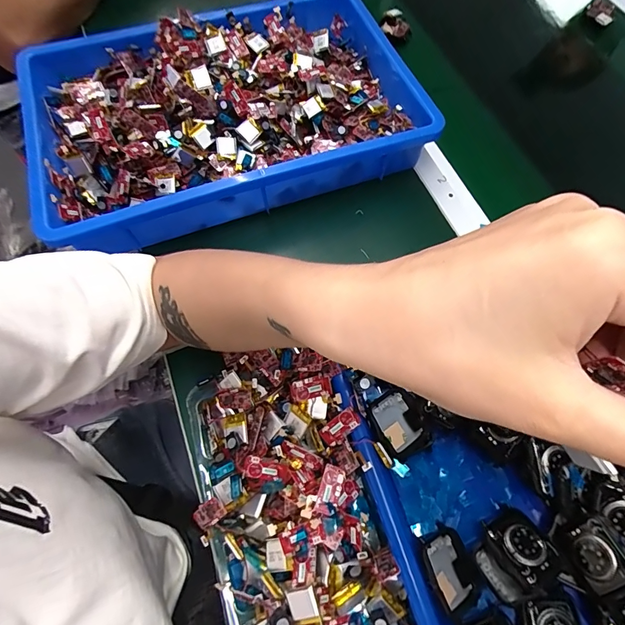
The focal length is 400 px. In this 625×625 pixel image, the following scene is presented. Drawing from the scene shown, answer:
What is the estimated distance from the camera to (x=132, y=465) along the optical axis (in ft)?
1.491

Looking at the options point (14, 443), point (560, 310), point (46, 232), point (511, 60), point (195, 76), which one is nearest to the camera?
point (560, 310)

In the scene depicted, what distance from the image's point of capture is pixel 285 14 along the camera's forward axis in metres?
0.429

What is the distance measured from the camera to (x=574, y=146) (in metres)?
1.455

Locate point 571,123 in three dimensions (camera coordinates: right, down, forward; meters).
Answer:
(0.951, -0.694, 1.391)

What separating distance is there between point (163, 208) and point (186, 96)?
5.14 inches

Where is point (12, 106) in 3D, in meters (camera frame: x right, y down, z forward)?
(-0.596, -0.412, 0.805)

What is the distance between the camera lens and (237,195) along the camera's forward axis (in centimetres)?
35.6

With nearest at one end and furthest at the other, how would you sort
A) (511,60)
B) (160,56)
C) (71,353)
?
(71,353) → (160,56) → (511,60)

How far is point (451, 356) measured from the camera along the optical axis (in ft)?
0.377

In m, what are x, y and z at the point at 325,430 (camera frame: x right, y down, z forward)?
(0.009, 0.082, 0.281)

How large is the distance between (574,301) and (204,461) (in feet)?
0.890

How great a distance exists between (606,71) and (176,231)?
1515 millimetres

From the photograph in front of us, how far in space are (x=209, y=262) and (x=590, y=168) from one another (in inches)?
70.53

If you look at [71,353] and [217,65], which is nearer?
[71,353]

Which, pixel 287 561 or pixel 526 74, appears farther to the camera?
pixel 526 74

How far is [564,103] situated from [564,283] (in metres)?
1.655

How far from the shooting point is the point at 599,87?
1247 millimetres

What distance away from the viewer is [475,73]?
130.5 cm

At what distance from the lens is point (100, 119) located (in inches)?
14.98

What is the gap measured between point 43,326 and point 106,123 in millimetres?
259

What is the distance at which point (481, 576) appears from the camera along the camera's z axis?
26.0 centimetres

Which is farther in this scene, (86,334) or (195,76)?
(195,76)
